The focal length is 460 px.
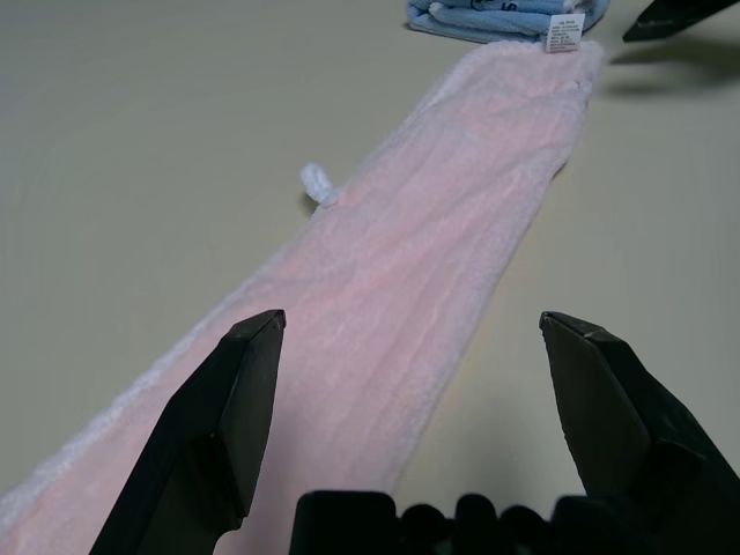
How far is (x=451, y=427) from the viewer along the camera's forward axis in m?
0.18

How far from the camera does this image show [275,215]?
0.28 metres

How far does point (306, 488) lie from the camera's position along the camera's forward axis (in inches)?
6.69

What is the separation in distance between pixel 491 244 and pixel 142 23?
0.60 meters

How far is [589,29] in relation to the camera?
416mm

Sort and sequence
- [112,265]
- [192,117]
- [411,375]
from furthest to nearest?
[192,117], [112,265], [411,375]

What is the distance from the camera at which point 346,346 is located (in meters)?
0.21

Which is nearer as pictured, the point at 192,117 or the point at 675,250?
the point at 675,250

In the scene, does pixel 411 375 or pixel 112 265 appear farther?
pixel 112 265

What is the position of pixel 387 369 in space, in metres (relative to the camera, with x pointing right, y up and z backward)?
(0.008, -0.039, -0.197)

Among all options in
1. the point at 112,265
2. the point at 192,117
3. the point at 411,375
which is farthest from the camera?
the point at 192,117

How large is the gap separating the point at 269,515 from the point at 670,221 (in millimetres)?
243

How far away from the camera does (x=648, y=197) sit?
0.839 ft

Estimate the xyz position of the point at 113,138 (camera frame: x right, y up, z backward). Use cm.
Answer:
(-21.8, 12.1, -38.3)

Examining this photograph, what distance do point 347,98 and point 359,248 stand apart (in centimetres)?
19.7

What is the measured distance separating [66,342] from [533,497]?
23.4 cm

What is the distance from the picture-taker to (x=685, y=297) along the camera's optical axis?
0.21 meters

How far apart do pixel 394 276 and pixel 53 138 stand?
36.2 centimetres

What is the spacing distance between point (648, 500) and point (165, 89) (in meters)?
0.49

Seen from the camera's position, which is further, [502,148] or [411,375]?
[502,148]

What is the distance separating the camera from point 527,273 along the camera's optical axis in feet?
0.75

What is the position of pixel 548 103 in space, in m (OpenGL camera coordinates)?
(0.132, 0.131, -0.333)

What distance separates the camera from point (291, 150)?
0.34m
